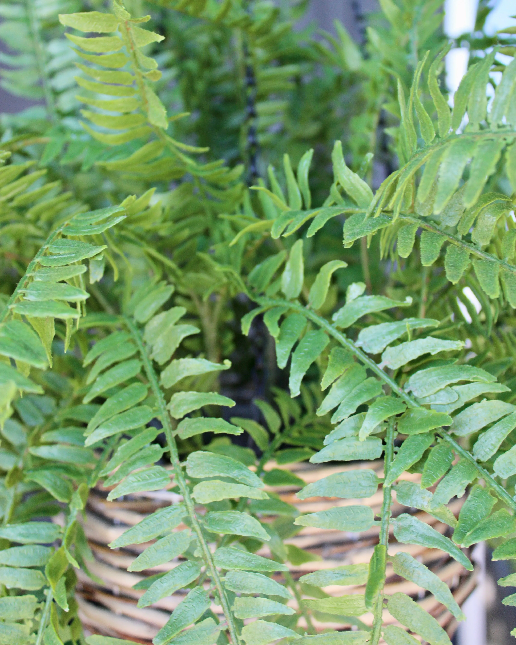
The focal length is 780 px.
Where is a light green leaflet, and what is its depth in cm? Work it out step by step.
Position in the image: (444, 378)
Opposite edges: (404, 386), (491, 374)
Size in pixels = sqrt((491 - 404)^2 + (386 - 374)^2) = 88 px
Physical size ≈ 4.2 cm
Depth = focal length * physical size / size in pixels = 780 * 4.2 / 88 = 37.2 cm
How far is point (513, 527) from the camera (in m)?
0.33
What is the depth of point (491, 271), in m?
0.37
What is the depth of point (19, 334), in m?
0.32
